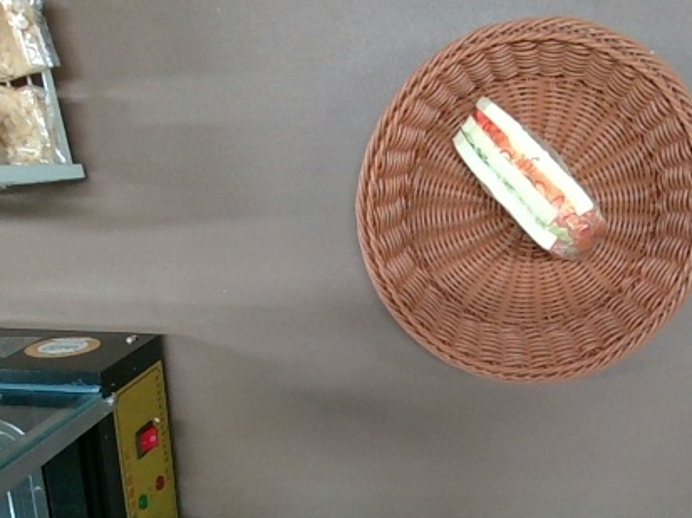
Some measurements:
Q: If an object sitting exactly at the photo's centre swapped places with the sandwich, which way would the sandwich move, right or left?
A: left
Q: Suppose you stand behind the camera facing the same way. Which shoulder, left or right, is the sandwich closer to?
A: right
